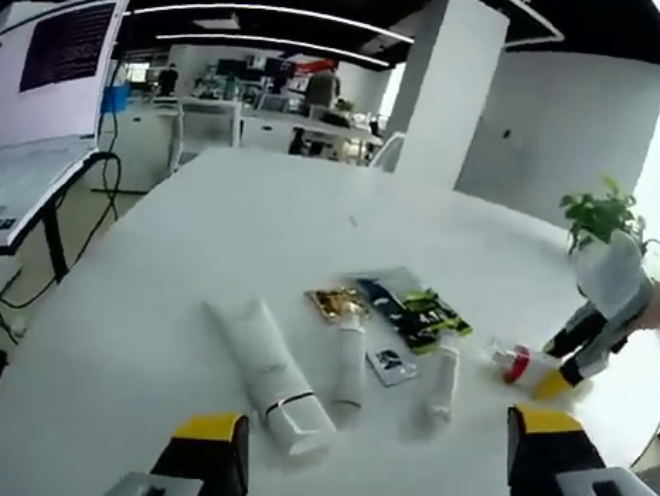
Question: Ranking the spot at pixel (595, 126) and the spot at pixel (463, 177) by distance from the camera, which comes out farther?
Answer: the spot at pixel (463, 177)

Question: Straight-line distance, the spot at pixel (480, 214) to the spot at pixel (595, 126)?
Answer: 2272 mm

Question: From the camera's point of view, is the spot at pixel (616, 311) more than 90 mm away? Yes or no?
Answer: yes

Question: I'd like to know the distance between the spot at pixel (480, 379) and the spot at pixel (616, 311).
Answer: 171 mm

